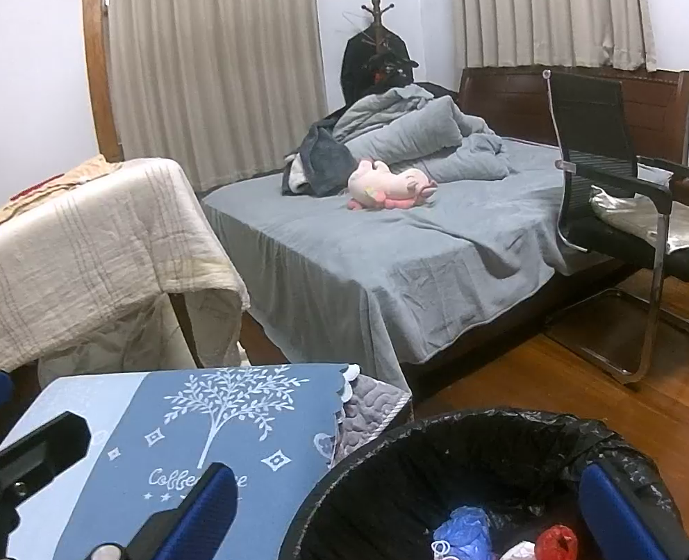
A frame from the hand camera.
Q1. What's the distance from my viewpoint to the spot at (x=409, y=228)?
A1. About 117.4 centimeters.

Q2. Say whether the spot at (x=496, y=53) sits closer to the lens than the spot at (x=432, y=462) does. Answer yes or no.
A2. No.

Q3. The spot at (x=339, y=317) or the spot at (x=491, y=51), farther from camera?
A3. The spot at (x=491, y=51).

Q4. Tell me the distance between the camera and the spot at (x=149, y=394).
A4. About 58.4 centimeters.

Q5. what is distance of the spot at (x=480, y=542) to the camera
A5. About 37.6 centimeters.

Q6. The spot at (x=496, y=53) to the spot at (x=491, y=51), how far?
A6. About 4.4 centimeters.

